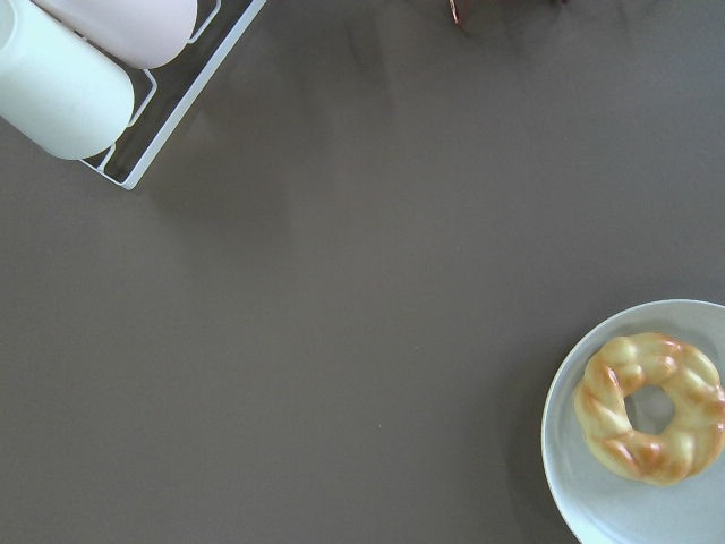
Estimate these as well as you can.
Input: Please report the distance between the lens and the surface at (505, 366).
Output: approximately 39.4 centimetres
Input: How far is it from the surface at (508, 499) over to the surface at (189, 226)?
Output: approximately 31.7 centimetres
Input: Could you estimate how far the surface at (700, 411) is from the camera?
Output: approximately 35.8 centimetres
